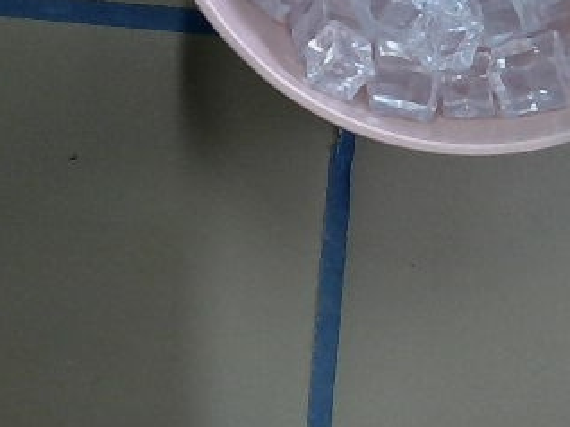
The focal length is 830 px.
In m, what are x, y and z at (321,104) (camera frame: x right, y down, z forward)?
(0.012, -0.034, 0.259)

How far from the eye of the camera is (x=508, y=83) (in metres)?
0.285

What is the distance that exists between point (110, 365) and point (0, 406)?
0.155ft

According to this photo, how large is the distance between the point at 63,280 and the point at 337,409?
0.412 feet

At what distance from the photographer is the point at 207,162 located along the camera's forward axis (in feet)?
1.138

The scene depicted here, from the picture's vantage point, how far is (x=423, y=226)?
0.345m

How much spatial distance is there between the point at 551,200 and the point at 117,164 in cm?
18.2

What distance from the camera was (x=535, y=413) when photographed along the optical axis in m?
0.349

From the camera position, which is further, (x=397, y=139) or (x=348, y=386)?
(x=348, y=386)

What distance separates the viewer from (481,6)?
0.279 meters

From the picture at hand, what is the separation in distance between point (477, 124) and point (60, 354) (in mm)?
196

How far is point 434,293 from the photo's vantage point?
0.347 m

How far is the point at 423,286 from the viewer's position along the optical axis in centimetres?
34.7

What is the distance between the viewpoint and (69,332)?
13.92 inches

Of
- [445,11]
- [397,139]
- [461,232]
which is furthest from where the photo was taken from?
[461,232]

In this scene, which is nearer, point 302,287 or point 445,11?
point 445,11

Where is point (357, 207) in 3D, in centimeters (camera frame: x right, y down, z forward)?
(3.0, -0.3, 34.6)

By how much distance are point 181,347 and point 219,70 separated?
0.116 m

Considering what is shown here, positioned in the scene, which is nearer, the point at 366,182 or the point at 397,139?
the point at 397,139

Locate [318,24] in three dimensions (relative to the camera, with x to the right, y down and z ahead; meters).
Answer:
(0.011, -0.066, 0.284)

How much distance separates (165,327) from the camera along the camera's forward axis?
0.352 metres

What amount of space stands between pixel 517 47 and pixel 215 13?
0.107 meters

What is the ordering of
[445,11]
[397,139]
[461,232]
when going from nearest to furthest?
1. [397,139]
2. [445,11]
3. [461,232]
